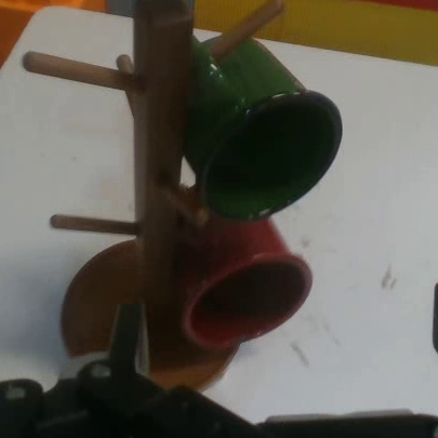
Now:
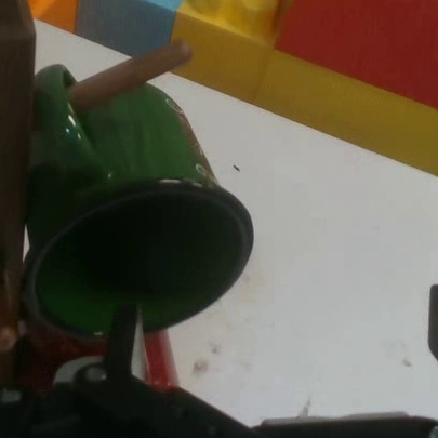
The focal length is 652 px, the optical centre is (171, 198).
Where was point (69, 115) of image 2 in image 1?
[210, 66]
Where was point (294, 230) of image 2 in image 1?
[349, 139]
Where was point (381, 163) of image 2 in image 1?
[410, 69]
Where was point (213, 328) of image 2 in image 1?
[302, 227]
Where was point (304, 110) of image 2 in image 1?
[327, 40]
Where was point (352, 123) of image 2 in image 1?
[372, 43]
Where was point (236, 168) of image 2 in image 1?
hidden
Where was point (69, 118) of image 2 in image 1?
[210, 68]
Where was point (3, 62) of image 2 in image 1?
[175, 38]
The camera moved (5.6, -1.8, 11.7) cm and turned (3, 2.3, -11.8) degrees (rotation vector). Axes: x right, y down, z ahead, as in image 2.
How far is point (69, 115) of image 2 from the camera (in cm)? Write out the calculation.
In image 1: (210, 66)
Lens distortion: small
With the camera's turn undone = (210, 66) rotated by (-3, -2.3, 11.8) degrees = (206, 109)
Shift in x = 206 - 69 = 137 px
Pixels from centre = 206 - 171 = 35 px
Depth = (focal length * move right - pixels from centre * move ahead) / shift = (652 * 5.6 - 35 * 11.7) / 137 = (3651.2 - 409.5) / 137 = 3241.7 / 137 = 23.7 cm
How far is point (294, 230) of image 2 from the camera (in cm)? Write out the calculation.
In image 1: (349, 139)
Lens distortion: small
With the camera's turn undone = (349, 139) rotated by (-3, -2.3, 11.8) degrees = (326, 208)
Shift in x = 326 - 294 = 32 px
Pixels from centre = 326 - 171 = 155 px
Depth = (focal length * move right - pixels from centre * move ahead) / shift = (652 * 5.6 - 155 * 11.7) / 32 = (3651.2 - 1813.5) / 32 = 1837.7 / 32 = 57.4 cm
